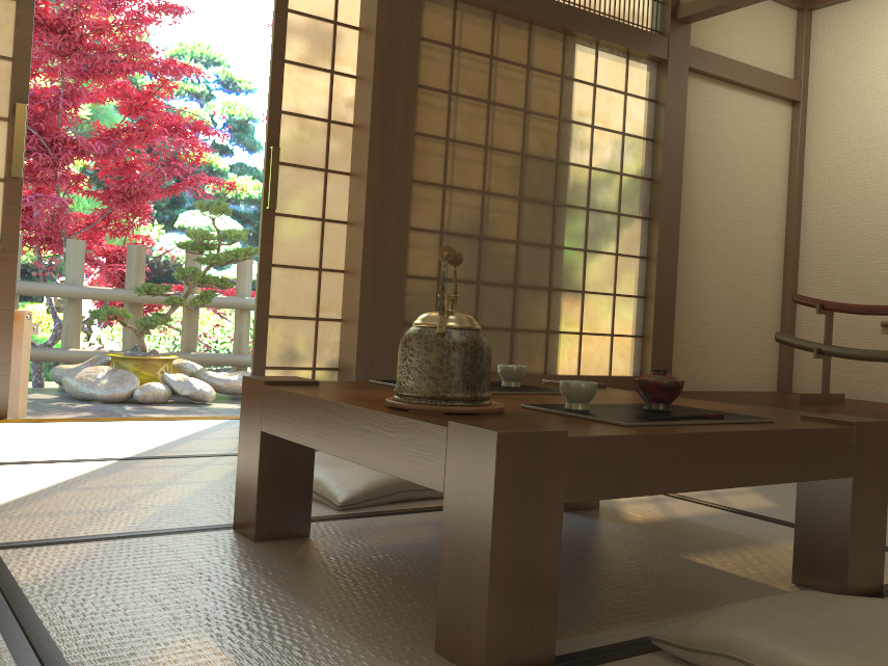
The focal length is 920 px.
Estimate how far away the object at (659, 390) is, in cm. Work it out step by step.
Edges: (634, 382), (684, 382)
Real size ≈ 10.0 cm
Size in pixels = 684 - 634 = 50 px
Distance from the camera = focal length · real size / size in pixels = 920 · 10.0 / 50 = 184.0 cm
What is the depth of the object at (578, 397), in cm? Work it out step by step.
Edges: (559, 387), (597, 387)
Real size ≈ 7.4 cm
Size in pixels = 597 - 559 = 38 px
Distance from the camera = focal length · real size / size in pixels = 920 · 7.4 / 38 = 179.2 cm
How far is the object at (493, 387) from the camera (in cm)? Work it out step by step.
Edges: (369, 380), (559, 391)
Real size ≈ 46.2 cm
Size in pixels = √((559 - 369)² + (391 - 380)²) = 190 px
Distance from the camera = focal length · real size / size in pixels = 920 · 46.2 / 190 = 223.7 cm
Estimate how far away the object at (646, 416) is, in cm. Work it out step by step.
Edges: (522, 405), (772, 421)
Real size ≈ 49.0 cm
Size in pixels = √((772 - 522)² + (421 - 405)²) = 251 px
Distance from the camera = focal length · real size / size in pixels = 920 · 49.0 / 251 = 179.6 cm
